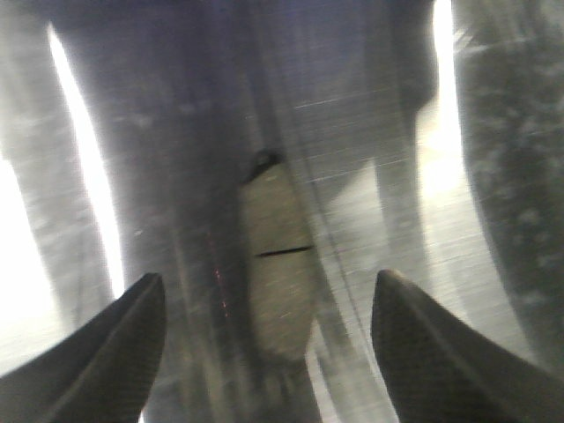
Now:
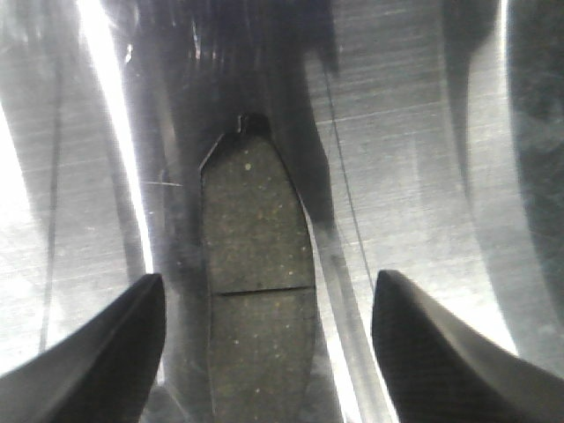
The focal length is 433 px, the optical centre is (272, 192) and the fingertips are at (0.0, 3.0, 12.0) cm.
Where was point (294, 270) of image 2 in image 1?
[302, 236]
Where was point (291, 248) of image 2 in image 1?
[299, 223]
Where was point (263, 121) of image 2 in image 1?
[275, 155]
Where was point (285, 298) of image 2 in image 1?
[298, 254]
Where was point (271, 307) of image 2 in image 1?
[289, 260]
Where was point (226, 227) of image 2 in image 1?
[258, 215]
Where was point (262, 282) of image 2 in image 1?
[282, 245]
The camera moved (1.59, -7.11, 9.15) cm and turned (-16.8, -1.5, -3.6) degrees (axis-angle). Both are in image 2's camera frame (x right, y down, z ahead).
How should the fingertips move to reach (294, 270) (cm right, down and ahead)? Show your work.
Same point in image 1: (302, 236)
Lens distortion: small
With the camera's turn undone = (302, 236) rotated by (16.8, 1.5, 3.6) degrees = (315, 110)
Disparity in y = 110 - 270 = -160 px
Pixels from centre = 110 - 192 = -82 px
Depth = (focal length × move down - pixels from centre × move ahead) / disparity = (433 × (-7.11) - (-82) × 9.15) / (-160) = (-3078.63 - (-750.3)) / (-160) = -2328.33 / (-160) = 14.6 cm
Right of the camera = (x - centre x) × depth / focal length = (294 - 272) × 14.6 / 433 = 0.7 cm
Down from the camera = (y - centre y) × depth / focal length = (270 - 192) × 14.6 / 433 = 2.6 cm
From the fingertips = (right, down, depth) - fingertips = (0.7, 2.6, 14.6) - (0.0, 3.0, 12.0) = (0.7, -0.4, 2.6) cm
If I closed now, would that point be between the fingertips? no
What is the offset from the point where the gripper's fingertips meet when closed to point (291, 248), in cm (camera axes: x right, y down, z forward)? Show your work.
Same point in image 1: (299, 223)
Lens distortion: small
With the camera's turn undone = (299, 223) rotated by (16.8, 1.5, 3.6) degrees = (313, 96)
Disparity in y = 96 - 248 = -152 px
Pixels from centre = 96 - 192 = -96 px
Depth = (focal length × move down - pixels from centre × move ahead) / disparity = (433 × (-7.11) - (-96) × 9.15) / (-152) = (-3078.63 - (-878.4)) / (-152) = -2200.23 / (-152) = 14.5 cm
Right of the camera = (x - centre x) × depth / focal length = (291 - 272) × 14.5 / 433 = 0.6 cm
Down from the camera = (y - centre y) × depth / focal length = (248 - 192) × 14.5 / 433 = 1.9 cm
From the fingertips = (right, down, depth) - fingertips = (0.6, 1.9, 14.5) - (0.0, 3.0, 12.0) = (0.6, -1.1, 2.5) cm
If I closed now, would that point be between the fingertips? no
